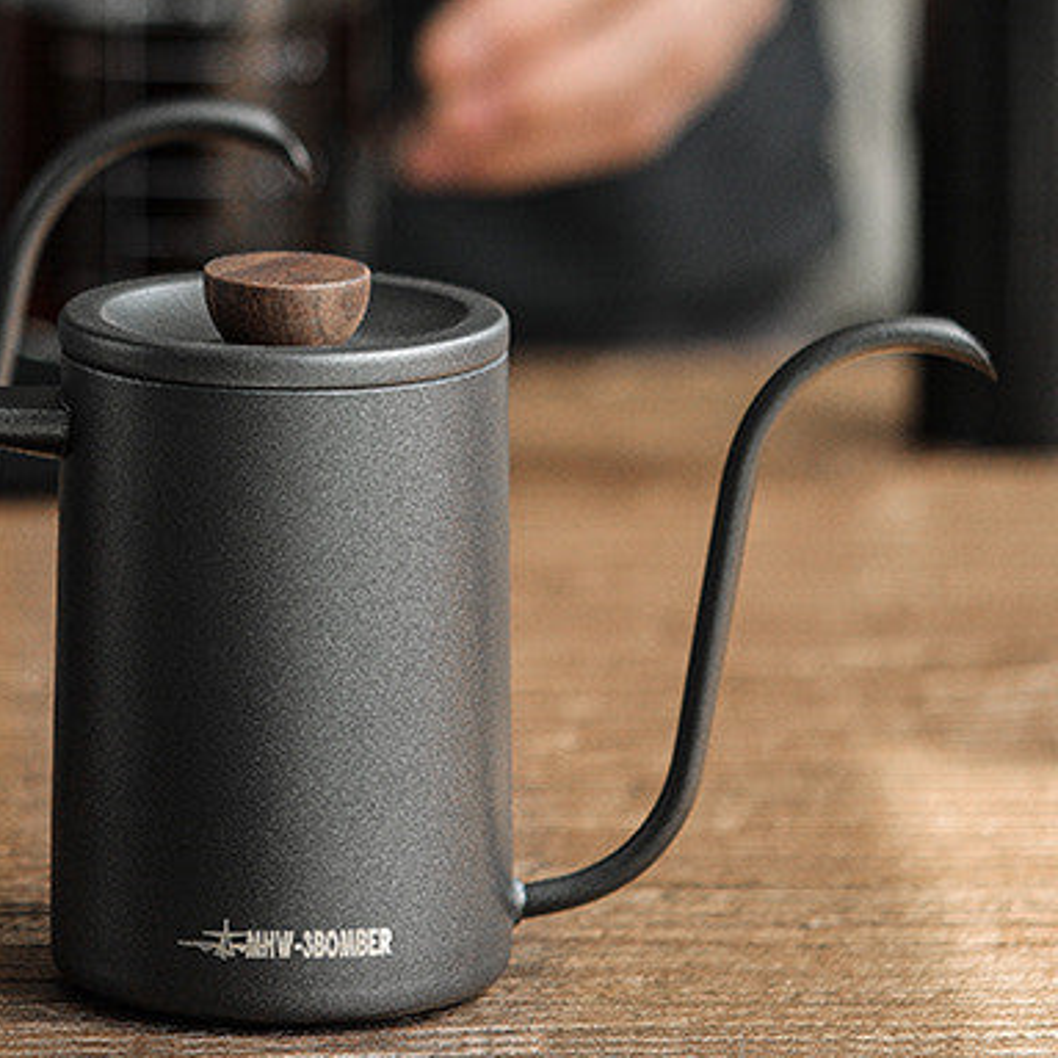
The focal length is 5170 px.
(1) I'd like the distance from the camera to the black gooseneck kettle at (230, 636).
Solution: 814 mm.
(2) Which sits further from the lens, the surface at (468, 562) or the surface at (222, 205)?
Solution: The surface at (222, 205).
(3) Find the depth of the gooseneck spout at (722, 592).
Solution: 849 mm.
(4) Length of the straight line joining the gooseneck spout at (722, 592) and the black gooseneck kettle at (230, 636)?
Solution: 89 mm.
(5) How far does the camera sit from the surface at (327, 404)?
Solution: 812 mm.
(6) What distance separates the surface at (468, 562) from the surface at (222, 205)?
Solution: 406 mm.
